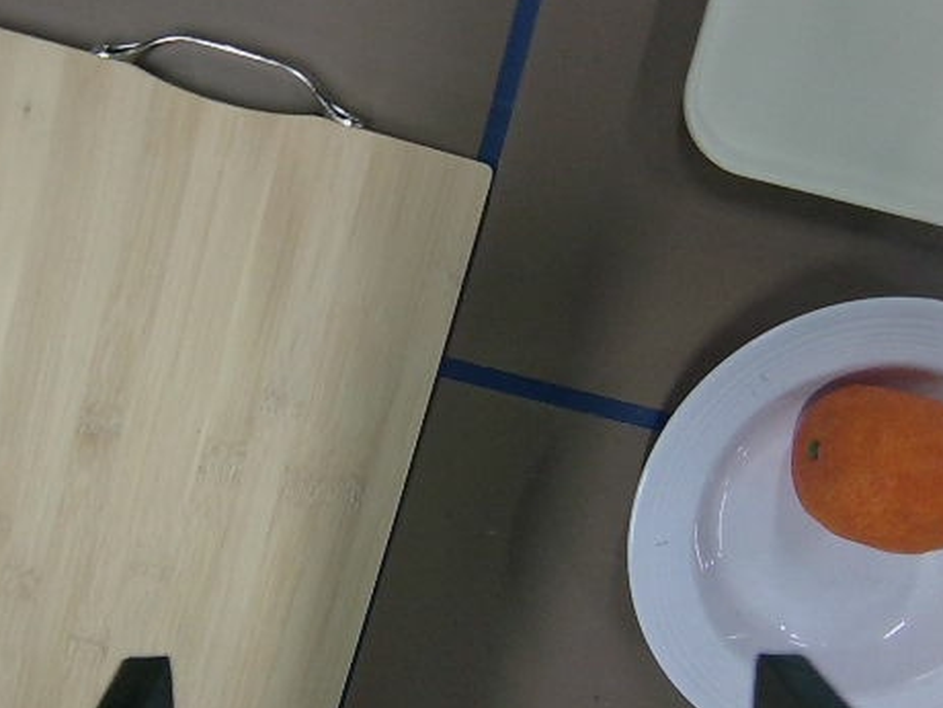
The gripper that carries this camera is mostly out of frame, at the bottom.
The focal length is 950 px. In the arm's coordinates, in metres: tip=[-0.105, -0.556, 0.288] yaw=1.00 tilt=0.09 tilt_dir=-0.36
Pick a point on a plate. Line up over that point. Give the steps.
Plate: at (919, 637)
Where the gripper would land: (396, 345)
Gap right in the picture ≈ 0.257 m
Gap up in the picture ≈ -0.148 m
Picture right, in the arm's axes = (cos(yaw), sin(yaw)) = (cos(1.00), sin(1.00)) = (0.540, 0.841)
Picture up, in the arm's axes = (-sin(yaw), cos(yaw)) = (-0.841, 0.540)
Move = gap right * picture right + gap up * picture up = 0.257 * (0.540, 0.841) + (-0.148) * (-0.841, 0.540) = (0.263, 0.136) m
Target = tip + move = (-0.105, -0.556) + (0.263, 0.136) = (0.158, -0.420) m
Length of the move = sqrt(0.263^2 + 0.136^2) = 0.296 m
Lined up before the move (within 0.02 m)? 0.296 >= 0.02, so no
